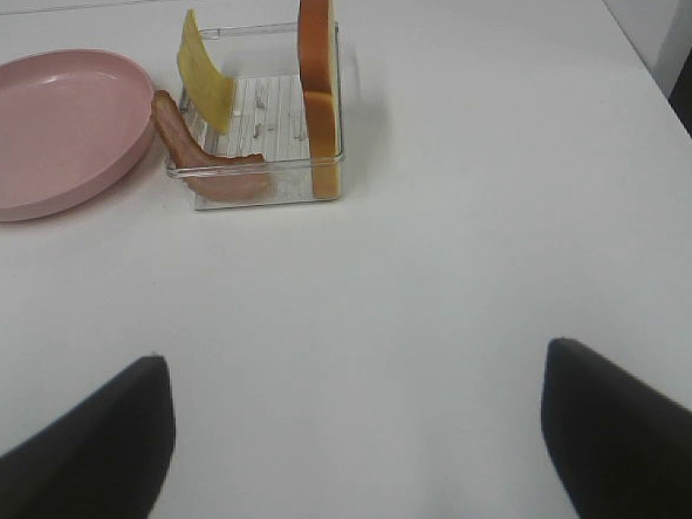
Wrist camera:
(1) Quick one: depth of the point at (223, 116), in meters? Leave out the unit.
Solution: 0.522
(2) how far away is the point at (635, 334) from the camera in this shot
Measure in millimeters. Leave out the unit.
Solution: 370
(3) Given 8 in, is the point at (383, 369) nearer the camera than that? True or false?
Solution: False
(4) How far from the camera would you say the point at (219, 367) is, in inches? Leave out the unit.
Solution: 14.8
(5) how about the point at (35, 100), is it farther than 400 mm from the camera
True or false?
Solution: True
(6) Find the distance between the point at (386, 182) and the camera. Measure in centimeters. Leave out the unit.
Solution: 46.6
